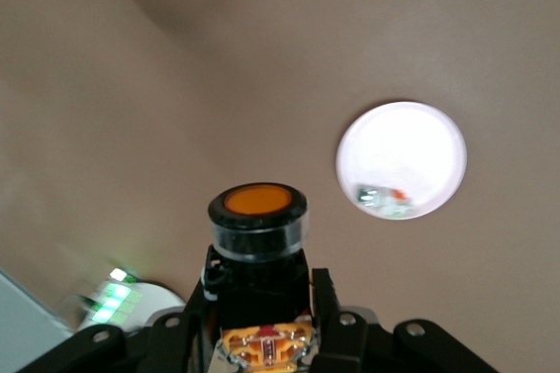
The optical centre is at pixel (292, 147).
How many m is the switch from the camera along each axis? The axes are x forward, y left, z up; give signed x, y, z.
(0.122, 0.011, -0.033)
